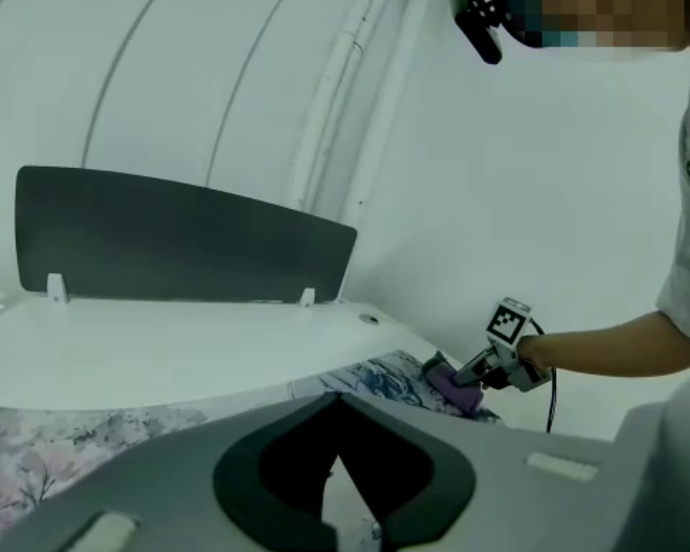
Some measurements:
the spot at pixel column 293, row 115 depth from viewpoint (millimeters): 520
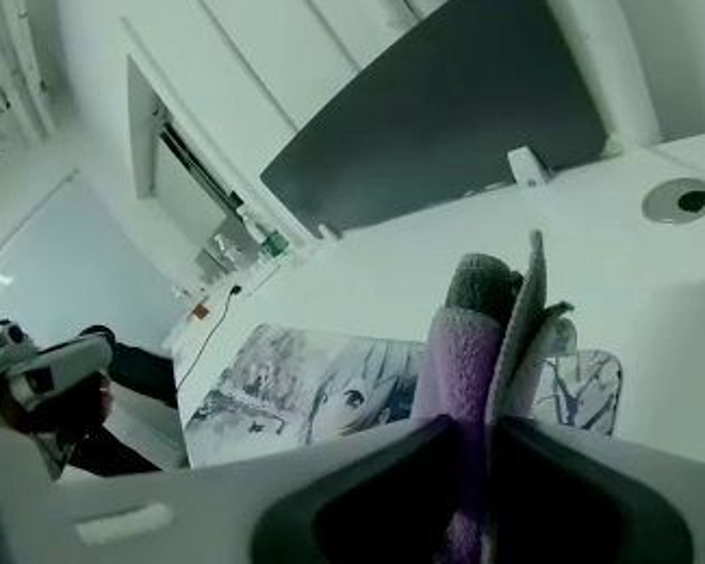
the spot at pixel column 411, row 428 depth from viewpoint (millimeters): 96
